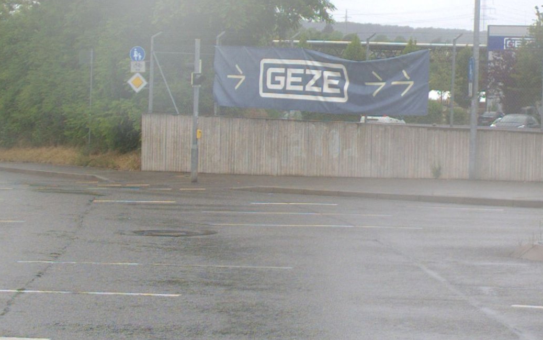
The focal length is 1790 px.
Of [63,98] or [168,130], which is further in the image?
[63,98]

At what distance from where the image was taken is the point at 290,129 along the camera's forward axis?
1717 inches

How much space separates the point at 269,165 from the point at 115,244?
2303 cm

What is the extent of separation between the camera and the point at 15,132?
7237 centimetres

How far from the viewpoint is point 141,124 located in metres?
52.7

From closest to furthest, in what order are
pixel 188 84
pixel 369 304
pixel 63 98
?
pixel 369 304
pixel 188 84
pixel 63 98

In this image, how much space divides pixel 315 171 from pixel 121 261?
79.6ft

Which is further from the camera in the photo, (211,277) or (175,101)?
(175,101)

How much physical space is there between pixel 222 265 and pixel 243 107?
31.2 m

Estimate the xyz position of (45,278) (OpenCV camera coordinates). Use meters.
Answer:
(-2.11, 1.01, 16.81)

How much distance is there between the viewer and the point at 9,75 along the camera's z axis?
73.9 metres

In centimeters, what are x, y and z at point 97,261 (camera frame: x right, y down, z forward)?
(-182, 94, 1874)

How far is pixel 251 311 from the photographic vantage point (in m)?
14.0

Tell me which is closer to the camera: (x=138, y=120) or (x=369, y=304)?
(x=369, y=304)

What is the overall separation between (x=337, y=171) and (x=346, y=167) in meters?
0.29

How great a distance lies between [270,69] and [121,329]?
3153cm

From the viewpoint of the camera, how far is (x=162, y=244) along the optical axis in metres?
21.5

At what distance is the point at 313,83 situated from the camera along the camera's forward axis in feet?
142

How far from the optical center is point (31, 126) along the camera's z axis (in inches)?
2755

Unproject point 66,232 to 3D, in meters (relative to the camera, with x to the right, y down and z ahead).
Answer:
(-2.62, 0.80, 23.00)

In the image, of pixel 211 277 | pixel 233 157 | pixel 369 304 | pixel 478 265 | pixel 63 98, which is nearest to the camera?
pixel 369 304

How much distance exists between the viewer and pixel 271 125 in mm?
44045

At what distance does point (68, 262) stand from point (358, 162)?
2368 centimetres
